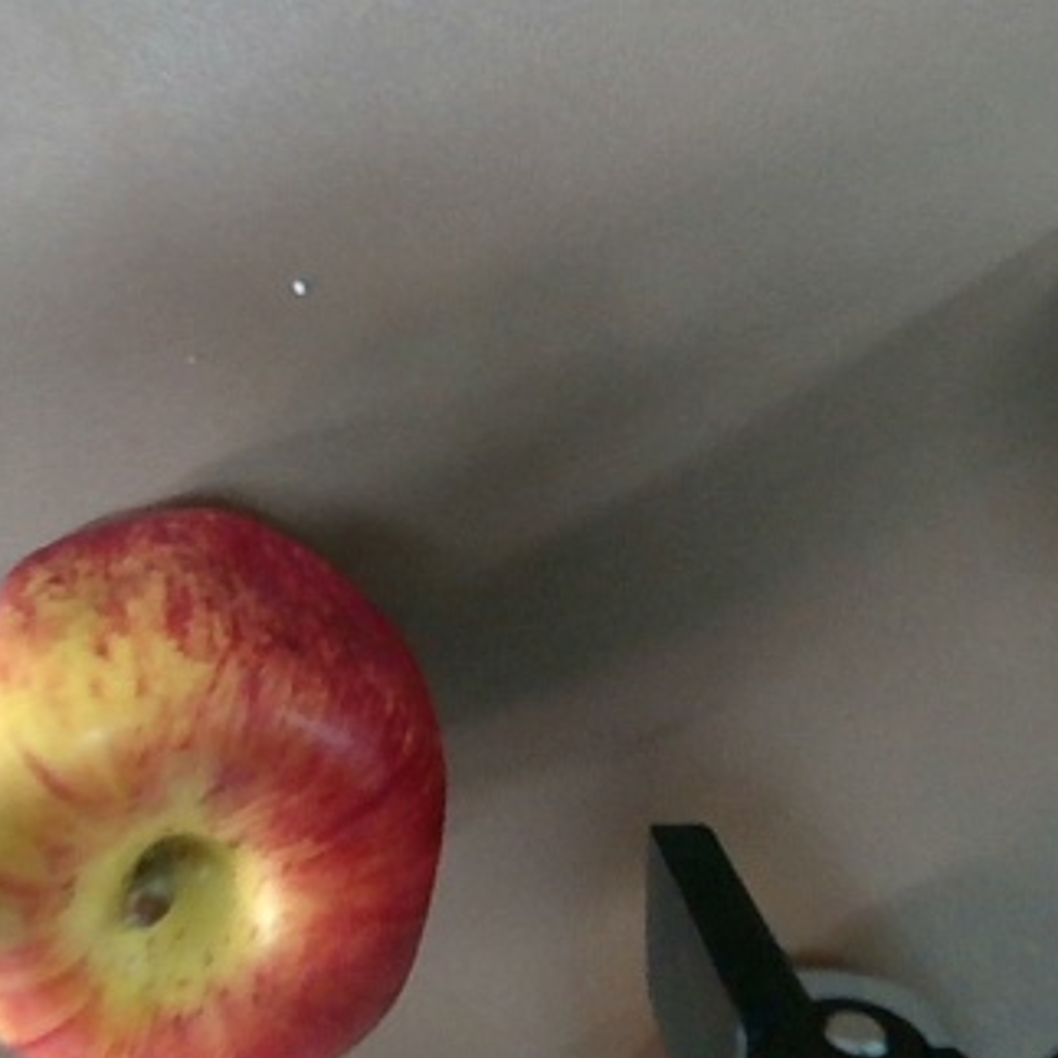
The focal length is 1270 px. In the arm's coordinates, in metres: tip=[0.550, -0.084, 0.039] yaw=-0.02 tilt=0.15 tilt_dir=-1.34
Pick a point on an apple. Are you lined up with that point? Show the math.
Apple: pixel (181, 807)
Going straight down, the gripper lands at: (281, 857)
Error right in the picture ~ -0.010 m
Error up in the picture ~ 0.016 m
Picture right, in the arm's axes = (cos(yaw), sin(yaw)) = (cos(-0.02), sin(-0.02)) = (1.000, -0.020)
Picture up, in the arm's axes = (-sin(yaw), cos(yaw)) = (0.020, 1.000)
Move = error right * picture right + error up * picture up = -0.010 * (1.000, -0.020) + 0.016 * (0.020, 1.000) = (-0.010, 0.016) m
Goal = tip + move = (0.550, -0.084) + (-0.010, 0.016) = (0.540, -0.068) m
Distance to move = sqrt((-0.010)**2 + 0.016**2) = 0.019 m
Lined up (within 0.02 m)? 0.019 < 0.02, so yes
